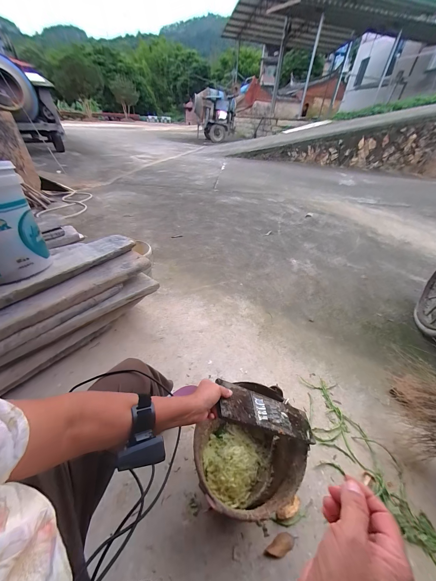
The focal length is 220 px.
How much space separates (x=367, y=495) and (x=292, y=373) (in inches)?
33.90

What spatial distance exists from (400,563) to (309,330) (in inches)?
44.74

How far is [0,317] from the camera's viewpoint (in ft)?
2.257

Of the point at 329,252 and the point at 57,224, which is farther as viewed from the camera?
the point at 329,252

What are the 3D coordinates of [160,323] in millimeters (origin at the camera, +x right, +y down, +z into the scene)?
(-315, 181, 1183)

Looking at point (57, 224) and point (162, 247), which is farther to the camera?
point (162, 247)

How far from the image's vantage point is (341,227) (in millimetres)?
2414

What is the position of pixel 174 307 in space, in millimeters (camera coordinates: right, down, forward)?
(-262, 104, 1298)

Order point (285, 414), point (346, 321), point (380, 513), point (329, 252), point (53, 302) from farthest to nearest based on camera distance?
point (329, 252), point (346, 321), point (53, 302), point (285, 414), point (380, 513)

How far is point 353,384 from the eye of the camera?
1.013 m

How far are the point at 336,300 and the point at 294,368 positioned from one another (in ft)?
2.299

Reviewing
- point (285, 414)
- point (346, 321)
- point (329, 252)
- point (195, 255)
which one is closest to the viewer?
point (285, 414)

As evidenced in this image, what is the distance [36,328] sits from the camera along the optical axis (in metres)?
0.751

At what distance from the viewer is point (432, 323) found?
1317 millimetres

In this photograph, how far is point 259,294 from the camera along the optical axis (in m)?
1.473

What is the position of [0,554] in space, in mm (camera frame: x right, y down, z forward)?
(-158, 192, 158)

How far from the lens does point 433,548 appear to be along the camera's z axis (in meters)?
0.624

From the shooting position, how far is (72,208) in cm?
232.7

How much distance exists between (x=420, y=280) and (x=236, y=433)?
6.162 feet

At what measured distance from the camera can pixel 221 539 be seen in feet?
1.977

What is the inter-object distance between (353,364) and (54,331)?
1352 millimetres

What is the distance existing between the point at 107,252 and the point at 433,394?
1.349 metres
